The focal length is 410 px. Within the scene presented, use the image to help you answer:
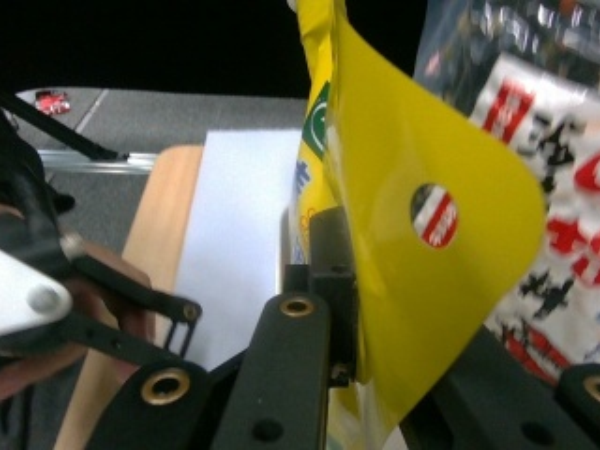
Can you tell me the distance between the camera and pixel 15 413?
27.7 centimetres

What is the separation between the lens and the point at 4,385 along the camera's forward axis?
0.638 ft

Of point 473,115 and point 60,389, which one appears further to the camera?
point 60,389

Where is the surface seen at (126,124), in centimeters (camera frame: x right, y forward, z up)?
(-63.3, 148.6, 36.6)

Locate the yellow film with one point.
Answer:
(413, 282)

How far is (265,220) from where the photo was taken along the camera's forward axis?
0.327 m

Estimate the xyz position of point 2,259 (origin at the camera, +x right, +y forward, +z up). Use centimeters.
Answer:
(-7.7, 10.6, -0.9)

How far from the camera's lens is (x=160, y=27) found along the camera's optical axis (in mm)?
1166

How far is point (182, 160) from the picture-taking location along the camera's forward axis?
40.7cm

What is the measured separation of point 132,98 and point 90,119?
17.9cm

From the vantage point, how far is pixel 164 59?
125.4cm

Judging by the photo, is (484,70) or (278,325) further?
(484,70)

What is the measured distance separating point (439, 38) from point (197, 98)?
1550 mm

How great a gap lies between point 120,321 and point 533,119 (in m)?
0.188

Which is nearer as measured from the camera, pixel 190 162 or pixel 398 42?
pixel 190 162

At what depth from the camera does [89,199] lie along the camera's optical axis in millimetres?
1247

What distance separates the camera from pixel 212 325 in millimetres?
269

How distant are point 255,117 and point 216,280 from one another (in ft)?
4.262
